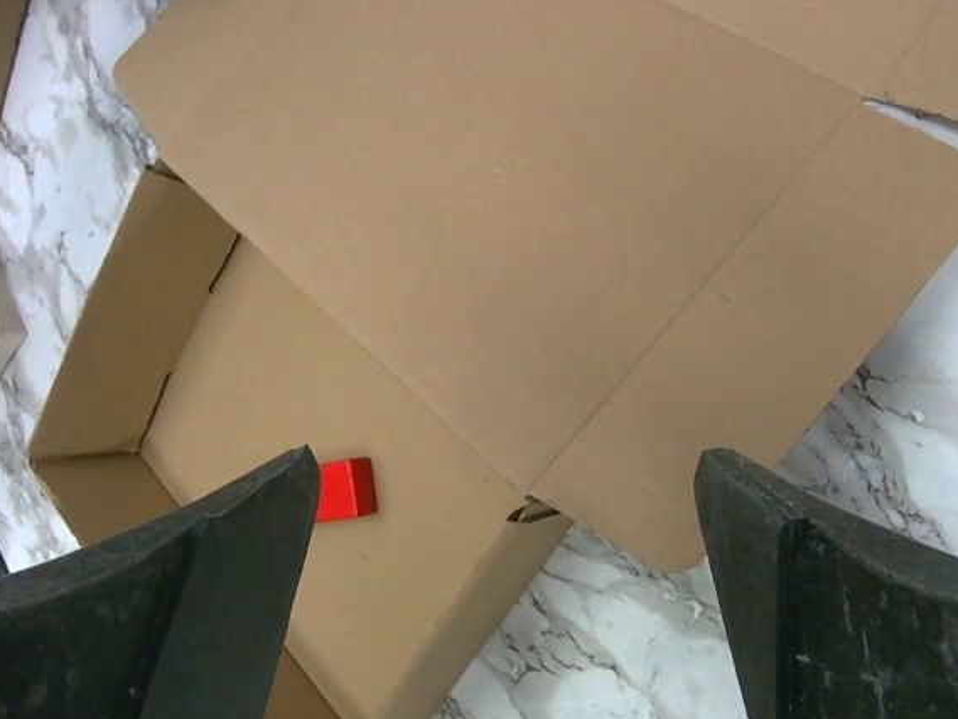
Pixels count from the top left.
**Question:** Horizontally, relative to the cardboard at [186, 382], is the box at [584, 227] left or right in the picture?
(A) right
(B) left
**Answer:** (A) right

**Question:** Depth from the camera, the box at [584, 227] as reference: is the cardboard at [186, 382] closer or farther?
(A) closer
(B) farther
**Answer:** (B) farther

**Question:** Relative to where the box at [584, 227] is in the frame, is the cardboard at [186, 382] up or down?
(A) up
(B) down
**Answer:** (B) down

